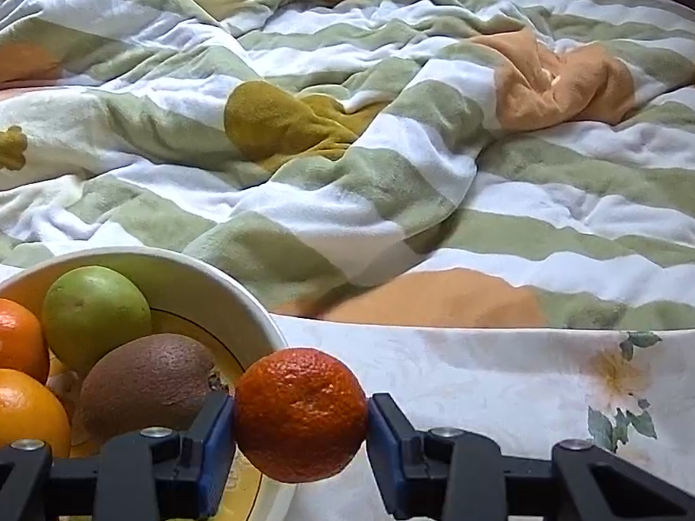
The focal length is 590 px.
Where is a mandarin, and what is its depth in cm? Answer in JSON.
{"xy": [299, 403], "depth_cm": 12.4}
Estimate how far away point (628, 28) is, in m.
0.756
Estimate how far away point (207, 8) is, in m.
0.860
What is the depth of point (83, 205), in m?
0.634
